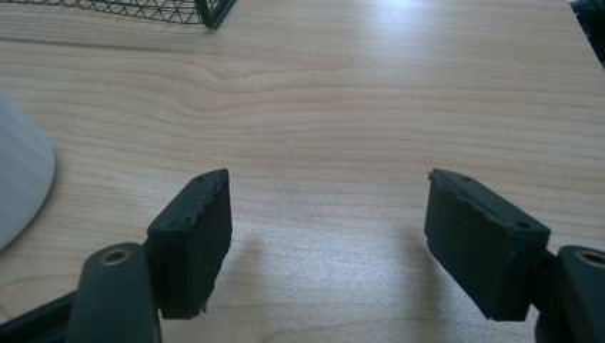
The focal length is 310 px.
Q1. The point at 555,106 closer than the point at 455,37?
A: No
B: Yes
A1. B

Q2. Which one is more distant from the lens: the point at 532,262 or the point at 585,139?
A: the point at 532,262
B: the point at 585,139
A2. B

Q3. The point at 378,246 is how far from the camera?
A: 11.1 cm
B: 35.7 cm
C: 6.2 cm
D: 19.9 cm
A3. A

Q4. Could you tell me how far apart the point at 555,106 and the point at 378,246 really are?
A: 3.2 cm
B: 1.7 cm
C: 11.0 cm
D: 5.9 cm
A4. C

Q5. Could you check which is nearer to the camera, the point at 44,235 or the point at 73,129?
A: the point at 44,235
B: the point at 73,129
A5. A

